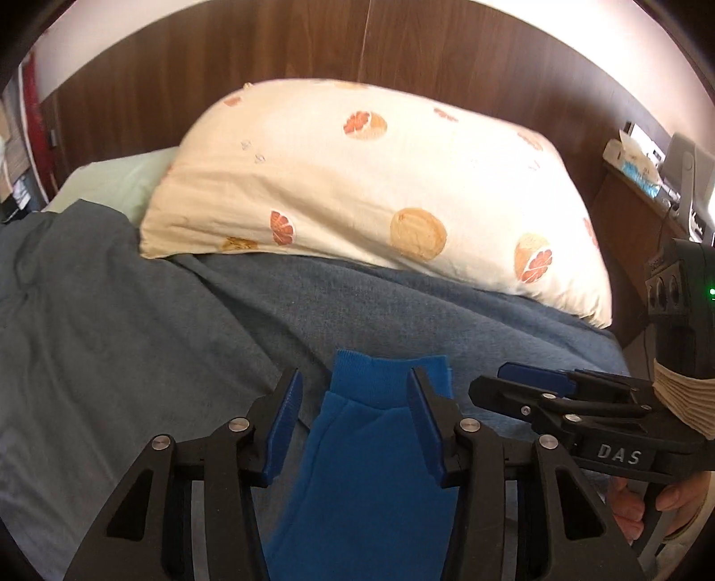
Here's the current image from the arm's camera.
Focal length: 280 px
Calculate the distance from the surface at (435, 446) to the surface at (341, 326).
15.3 cm
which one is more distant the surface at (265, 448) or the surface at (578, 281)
The surface at (578, 281)
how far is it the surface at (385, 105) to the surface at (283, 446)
35.7 cm
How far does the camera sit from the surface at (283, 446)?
8.0 cm
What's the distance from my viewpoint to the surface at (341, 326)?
22.1 cm
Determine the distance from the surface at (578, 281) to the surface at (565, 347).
9.1 cm
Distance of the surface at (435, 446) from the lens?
7.5 cm
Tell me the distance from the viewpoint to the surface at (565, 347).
21.5 cm
